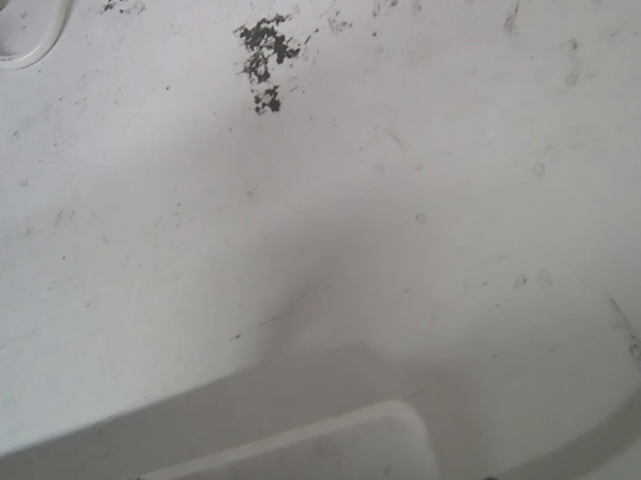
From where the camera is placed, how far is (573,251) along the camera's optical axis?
0.421ft

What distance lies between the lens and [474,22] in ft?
0.533

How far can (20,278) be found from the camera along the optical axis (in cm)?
16.9

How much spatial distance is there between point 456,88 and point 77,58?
178 millimetres

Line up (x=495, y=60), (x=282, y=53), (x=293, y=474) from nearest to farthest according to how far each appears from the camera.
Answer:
(x=293, y=474)
(x=495, y=60)
(x=282, y=53)

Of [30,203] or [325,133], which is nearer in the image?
[325,133]

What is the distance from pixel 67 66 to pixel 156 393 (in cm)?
15.9

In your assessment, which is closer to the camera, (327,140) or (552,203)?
(552,203)

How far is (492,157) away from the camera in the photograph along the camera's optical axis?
144 millimetres

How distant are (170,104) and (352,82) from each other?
0.079 m

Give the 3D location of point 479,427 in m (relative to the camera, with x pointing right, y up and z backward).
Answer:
(0.045, -0.050, -0.117)

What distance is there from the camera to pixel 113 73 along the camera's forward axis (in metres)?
0.196

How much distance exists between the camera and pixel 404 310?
0.436 feet

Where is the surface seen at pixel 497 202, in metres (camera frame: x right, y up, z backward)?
(0.057, 0.011, -0.138)

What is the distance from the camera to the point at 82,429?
5.59 inches

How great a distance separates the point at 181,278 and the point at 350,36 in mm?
112

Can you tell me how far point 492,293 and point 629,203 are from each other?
0.048 meters

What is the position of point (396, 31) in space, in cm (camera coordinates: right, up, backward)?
(2.9, 7.6, -16.9)

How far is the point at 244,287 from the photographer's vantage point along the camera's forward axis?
147mm

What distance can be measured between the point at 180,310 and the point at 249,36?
0.114 metres

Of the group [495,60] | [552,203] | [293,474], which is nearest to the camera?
[293,474]

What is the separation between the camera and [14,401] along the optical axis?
0.496ft

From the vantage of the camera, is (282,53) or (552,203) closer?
(552,203)
